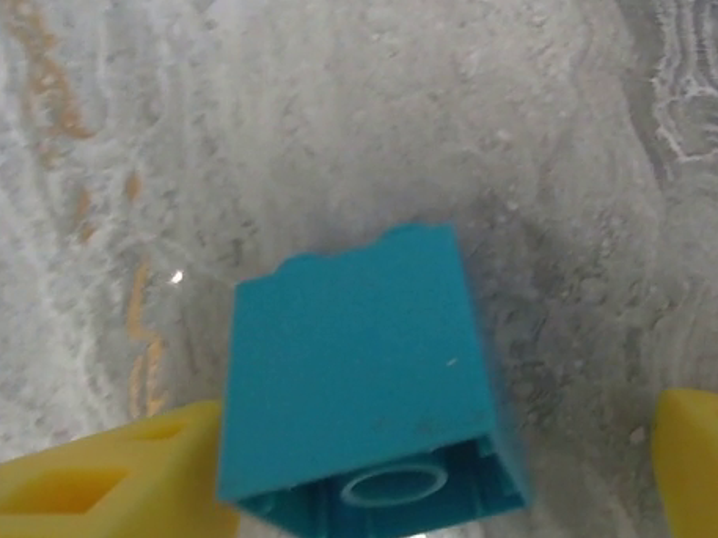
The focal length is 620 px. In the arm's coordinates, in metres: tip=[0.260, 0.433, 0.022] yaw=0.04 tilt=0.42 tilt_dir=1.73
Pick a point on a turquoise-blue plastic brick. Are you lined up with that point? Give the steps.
Turquoise-blue plastic brick: pixel (369, 431)
Going straight down, the gripper lands at: (450, 422)
Offset right in the image: about -0.008 m
Offset up in the image: about 0.010 m
Image right, in the arm's axes = (cos(yaw), sin(yaw)) = (cos(0.04), sin(0.04)) = (0.999, 0.040)
Image up, in the arm's axes = (-sin(yaw), cos(yaw)) = (-0.040, 0.999)
Move = offset right * image right + offset up * image up = -0.008 * (0.999, 0.040) + 0.010 * (-0.040, 0.999) = (-0.008, 0.010) m
Target = tip + move = (0.260, 0.433) + (-0.008, 0.010) = (0.252, 0.443) m
Distance to move = sqrt((-0.008)^2 + 0.010^2) = 0.013 m
Lined up (within 0.02 m)? 0.013 < 0.02, so yes
